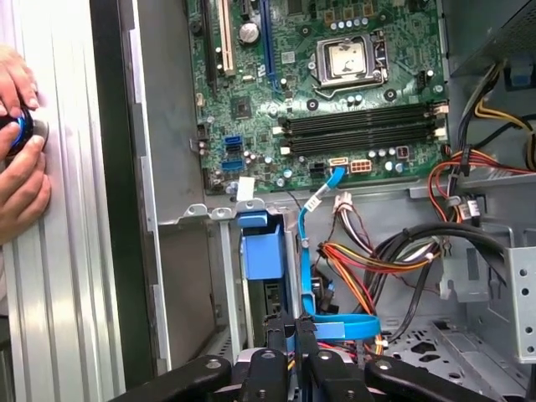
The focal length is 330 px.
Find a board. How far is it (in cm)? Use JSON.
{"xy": [244, 109], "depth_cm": 34.4}
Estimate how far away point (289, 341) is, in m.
0.156
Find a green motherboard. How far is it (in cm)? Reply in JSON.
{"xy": [311, 87], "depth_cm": 33.4}
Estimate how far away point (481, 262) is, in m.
0.271
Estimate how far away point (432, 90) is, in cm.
31.7
